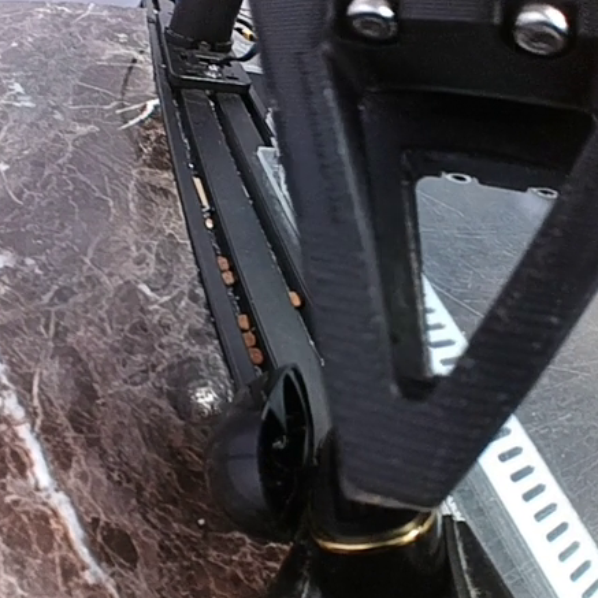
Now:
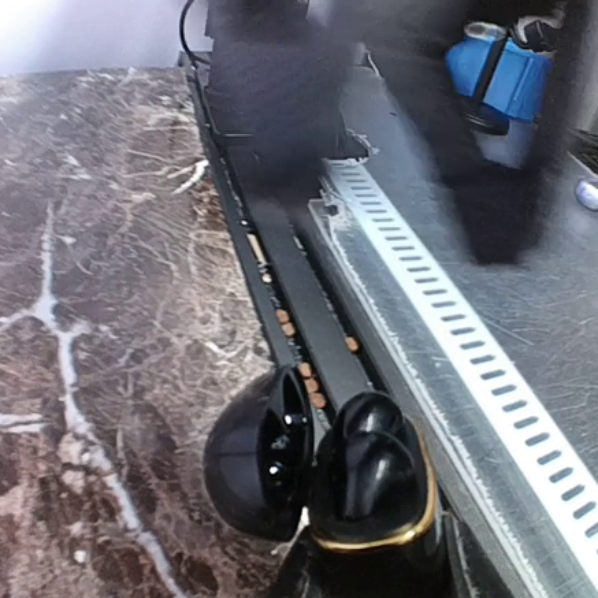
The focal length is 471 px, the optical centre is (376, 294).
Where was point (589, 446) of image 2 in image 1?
[539, 426]
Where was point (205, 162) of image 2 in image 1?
[156, 100]
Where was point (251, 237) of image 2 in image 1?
[196, 180]
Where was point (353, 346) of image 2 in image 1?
[296, 302]
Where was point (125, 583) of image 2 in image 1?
[34, 551]
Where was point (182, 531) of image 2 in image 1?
[99, 493]
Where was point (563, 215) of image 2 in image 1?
[518, 195]
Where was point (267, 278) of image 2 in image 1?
[209, 223]
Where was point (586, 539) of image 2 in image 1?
[535, 523]
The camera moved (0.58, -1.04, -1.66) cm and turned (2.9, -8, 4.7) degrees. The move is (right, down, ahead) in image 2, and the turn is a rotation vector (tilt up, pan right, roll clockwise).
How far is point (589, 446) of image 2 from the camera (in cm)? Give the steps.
Same point in image 1: (539, 426)
Lens distortion: too large to triangulate
Depth ≈ 22.2 cm
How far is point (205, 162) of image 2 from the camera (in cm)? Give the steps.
Same point in image 1: (156, 100)
Lens distortion: too large to triangulate
Depth ≈ 33.8 cm
